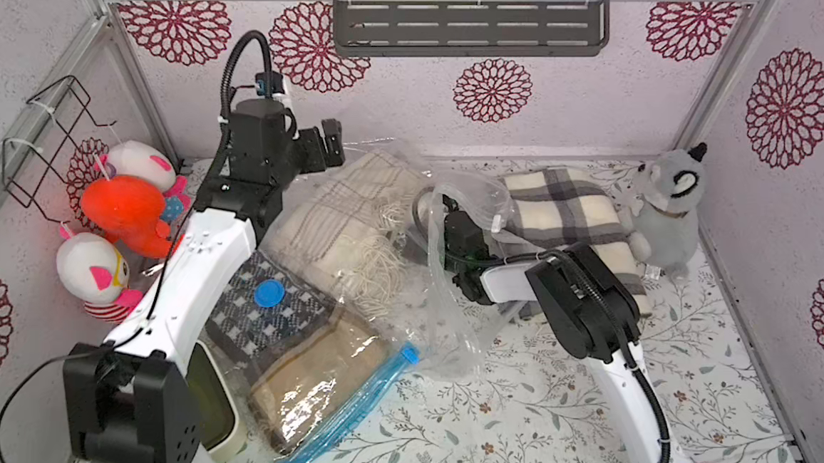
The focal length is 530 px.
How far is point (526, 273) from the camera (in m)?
0.690
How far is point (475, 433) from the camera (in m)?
0.854
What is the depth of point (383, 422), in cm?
86.1
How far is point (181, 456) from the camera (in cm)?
47.0
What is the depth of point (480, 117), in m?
1.205
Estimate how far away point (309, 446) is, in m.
0.811
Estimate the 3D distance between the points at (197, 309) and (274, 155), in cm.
21.6
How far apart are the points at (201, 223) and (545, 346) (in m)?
0.621
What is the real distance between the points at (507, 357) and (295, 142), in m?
0.526
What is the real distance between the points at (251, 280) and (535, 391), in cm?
53.3
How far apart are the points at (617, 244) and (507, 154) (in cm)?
35.1
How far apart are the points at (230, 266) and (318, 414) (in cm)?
38.7
